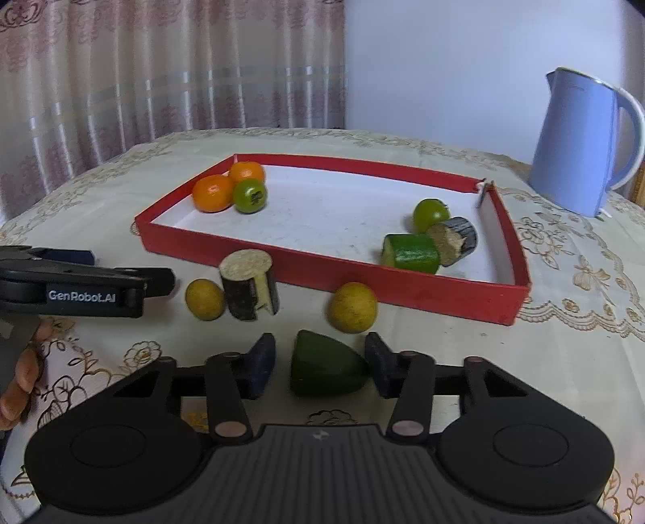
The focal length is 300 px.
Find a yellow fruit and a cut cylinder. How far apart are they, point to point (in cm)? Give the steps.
Yellow fruit: pixel (352, 310), depth ≈ 16.5 cm
Cut cylinder: pixel (249, 286), depth ≈ 17.0 cm
Offset across the image ≈ 6.0 cm
Depth offset = 17.0 - 16.5 = 0.5 cm
Distance = sqrt(offset across the image^2 + depth offset^2) = sqrt(6.0^2 + 0.5^2) = 6.0 cm
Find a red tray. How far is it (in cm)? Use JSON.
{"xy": [491, 293], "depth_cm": 16.2}
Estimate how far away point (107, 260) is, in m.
0.236
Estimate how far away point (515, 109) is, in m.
0.788
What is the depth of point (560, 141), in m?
0.323
